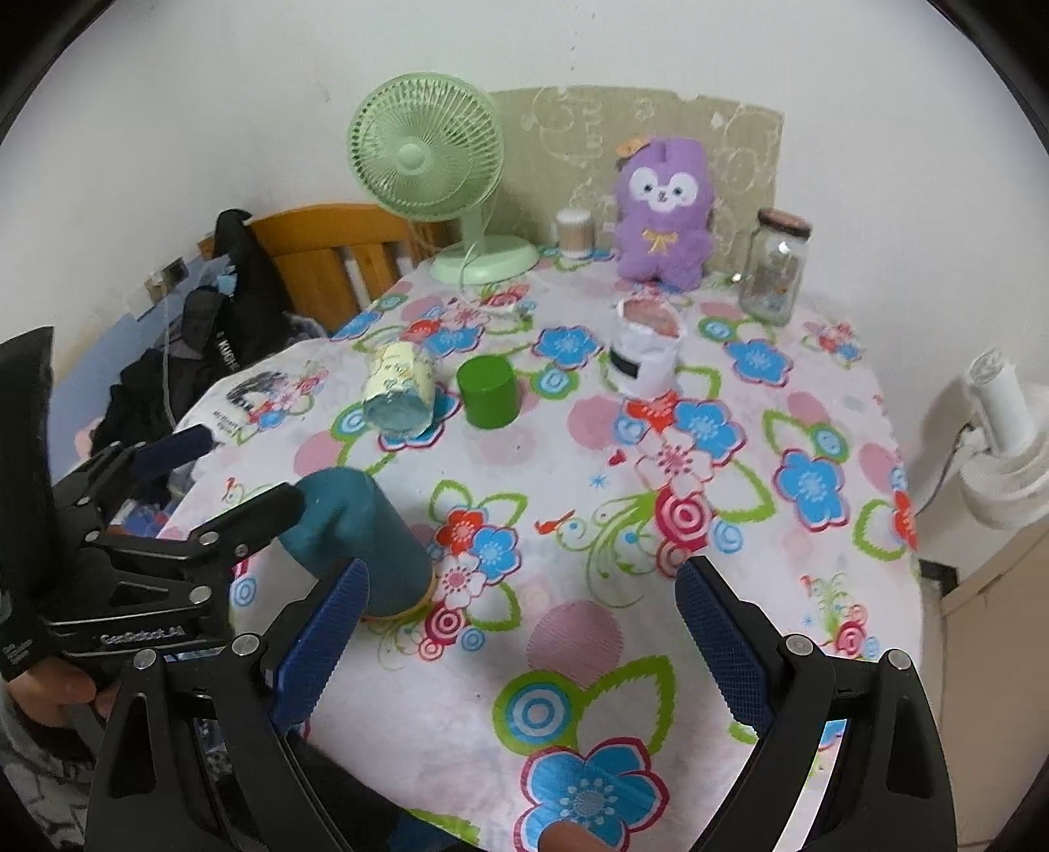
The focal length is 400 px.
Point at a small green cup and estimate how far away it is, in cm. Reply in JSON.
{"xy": [486, 380], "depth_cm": 33.2}
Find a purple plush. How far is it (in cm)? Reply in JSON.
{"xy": [664, 193], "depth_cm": 42.9}
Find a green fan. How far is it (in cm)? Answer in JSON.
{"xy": [424, 134], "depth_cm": 35.7}
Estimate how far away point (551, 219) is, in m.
0.60
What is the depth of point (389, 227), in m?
0.67
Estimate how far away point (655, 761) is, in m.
0.17
